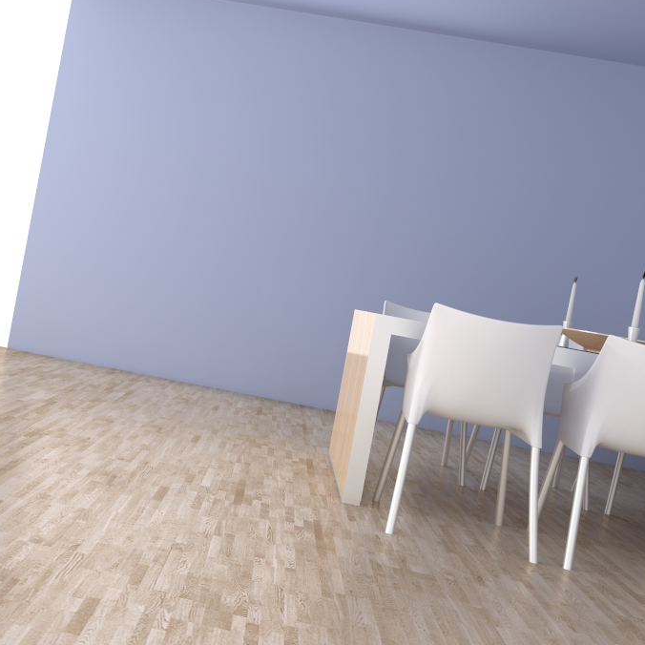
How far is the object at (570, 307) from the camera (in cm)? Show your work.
Endpoints: (577, 278), (561, 347)
Real size ~ 32.9 cm
Size in the image = sqrt((577 - 561)**2 + (347 - 278)**2) = 71 px
Focal length ~ 850 px
Distance = focal length * real size / size in the image = 850 * 32.9 / 71 = 393.9 cm
